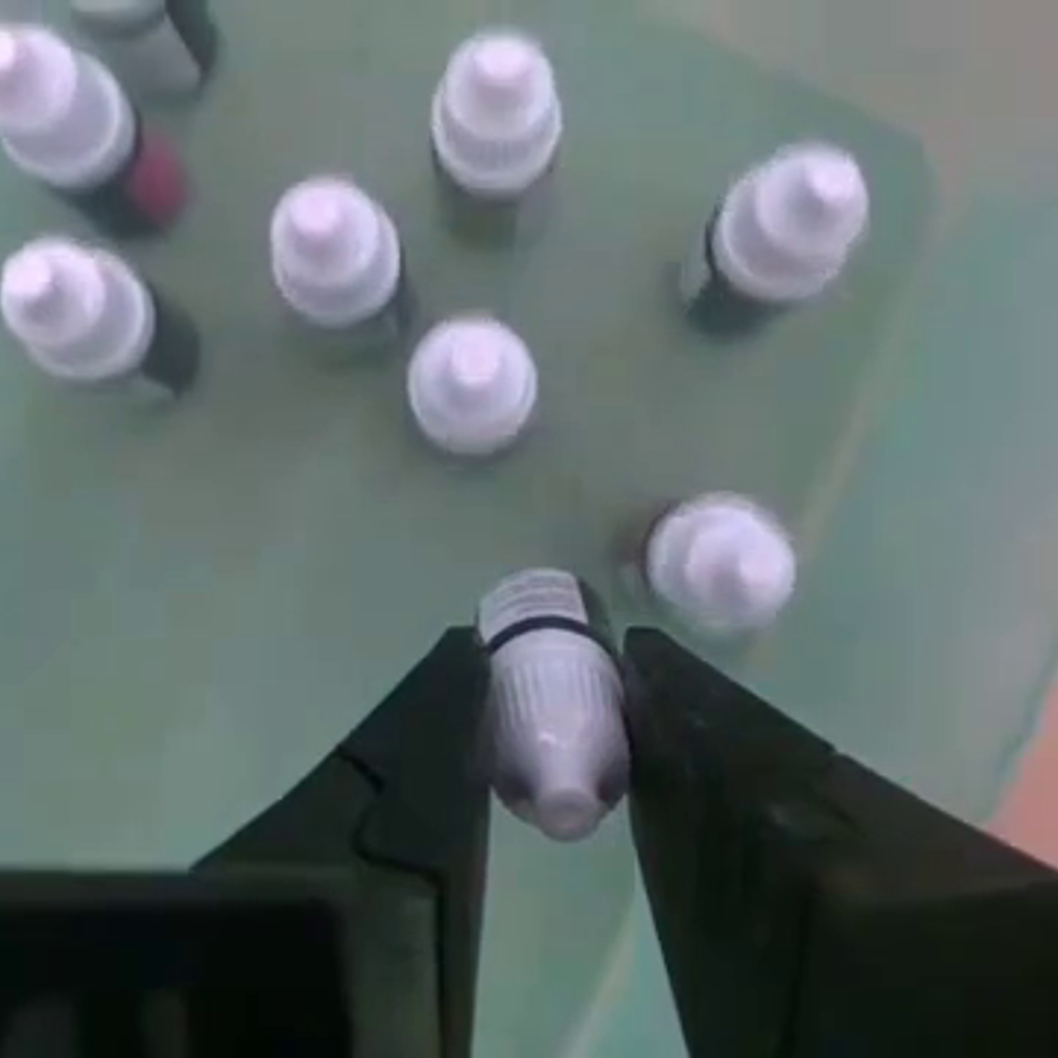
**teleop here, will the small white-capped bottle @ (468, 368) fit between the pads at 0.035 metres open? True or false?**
True

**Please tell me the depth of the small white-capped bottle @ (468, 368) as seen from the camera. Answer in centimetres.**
Somewhere near 12.4 centimetres.

